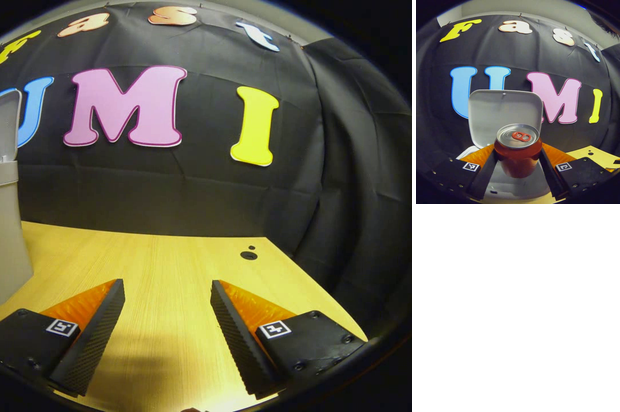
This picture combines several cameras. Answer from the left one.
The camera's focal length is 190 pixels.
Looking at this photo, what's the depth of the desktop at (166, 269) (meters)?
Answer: The desktop at (166, 269) sits about 0.466 meters away.
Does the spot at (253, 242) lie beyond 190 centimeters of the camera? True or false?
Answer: false
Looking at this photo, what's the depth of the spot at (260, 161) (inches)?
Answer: Roughly 27.4 inches from the viewpoint.
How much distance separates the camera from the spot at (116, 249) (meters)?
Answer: 0.509 meters from the camera.
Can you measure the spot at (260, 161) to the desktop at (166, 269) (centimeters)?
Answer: Straight line: 56.5 centimeters.
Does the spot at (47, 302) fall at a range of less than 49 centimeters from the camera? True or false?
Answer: true
